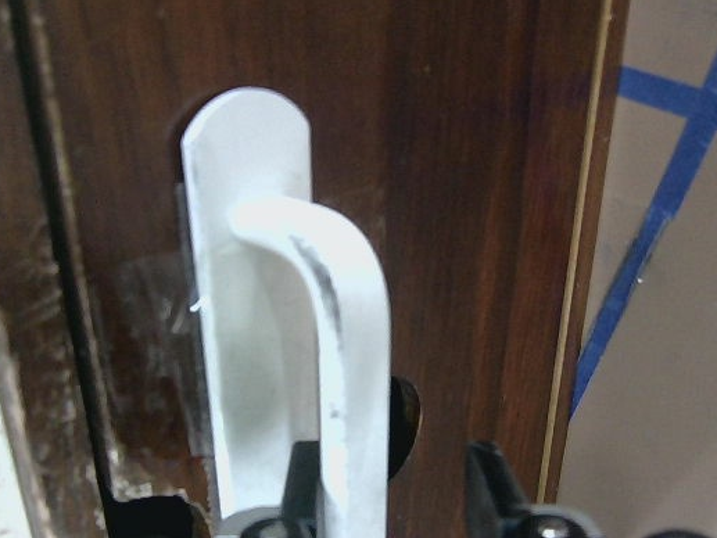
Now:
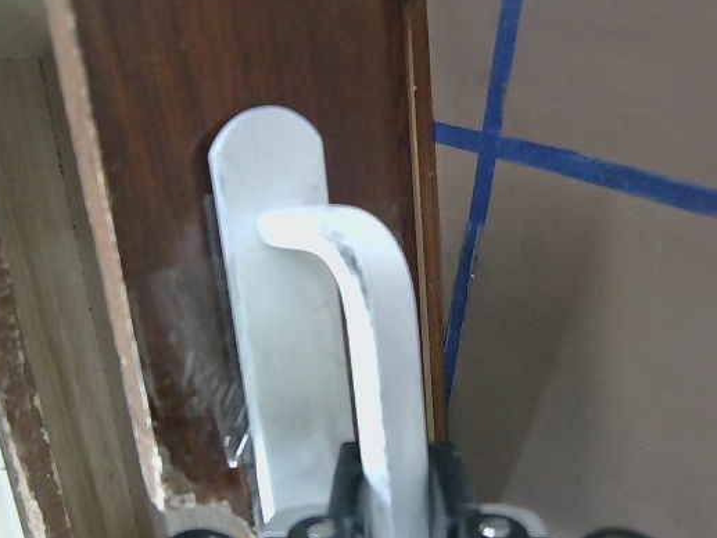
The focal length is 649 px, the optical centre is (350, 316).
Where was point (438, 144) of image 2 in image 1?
[623, 99]
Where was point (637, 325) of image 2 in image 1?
out of view
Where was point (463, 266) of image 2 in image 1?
[628, 265]
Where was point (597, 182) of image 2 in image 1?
out of view
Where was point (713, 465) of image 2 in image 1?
out of view
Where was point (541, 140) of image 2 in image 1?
out of view
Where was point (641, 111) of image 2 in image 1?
out of view
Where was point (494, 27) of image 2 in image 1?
out of view
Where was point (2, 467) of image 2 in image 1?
out of view
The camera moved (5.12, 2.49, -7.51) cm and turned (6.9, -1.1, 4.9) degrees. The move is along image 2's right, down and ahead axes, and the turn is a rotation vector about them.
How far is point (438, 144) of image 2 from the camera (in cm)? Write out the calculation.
Match in image 1: (623, 99)
Lens distortion: small
Corrected for the turn = (623, 99) rotated by (-6.9, 1.1, -4.9) degrees = (612, 159)
Disparity in x = 612 − 438 = 174 px
Pixels from centre = 612 − 350 = 262 px
Depth = (focal length × move right − pixels from centre × move ahead) ÷ disparity = (649 × 5.12 − 262 × (-7.51)) ÷ 174 = (3322.88 − (-1967.62)) ÷ 174 = 5290.5 ÷ 174 = 30.4 cm
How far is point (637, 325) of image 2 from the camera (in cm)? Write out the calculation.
Match in image 1: out of view, so can't triangulate
Estimated depth ≈ 25.7 cm
